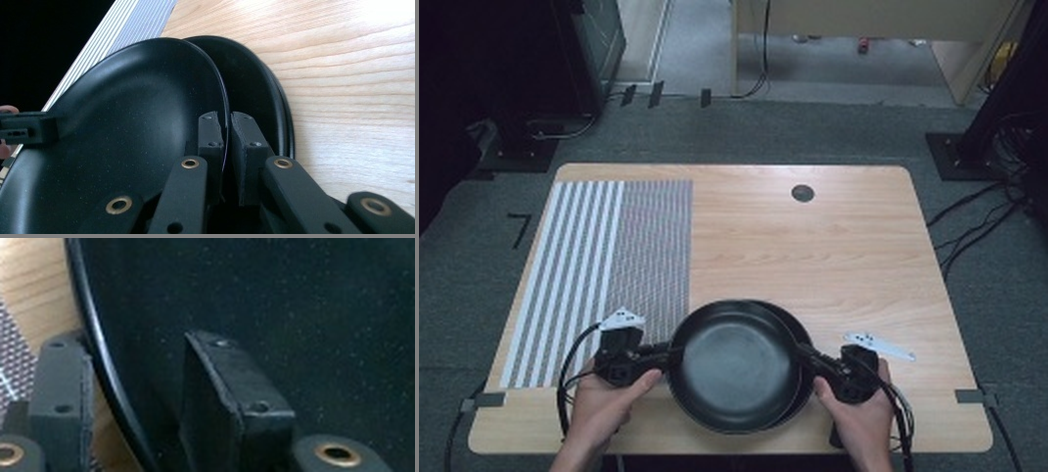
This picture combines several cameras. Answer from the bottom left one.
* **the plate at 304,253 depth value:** 21.3 centimeters
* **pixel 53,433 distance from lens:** 7.4 centimeters
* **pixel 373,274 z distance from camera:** 22.8 centimeters
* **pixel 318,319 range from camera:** 20.6 centimeters
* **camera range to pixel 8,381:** 14.5 centimeters
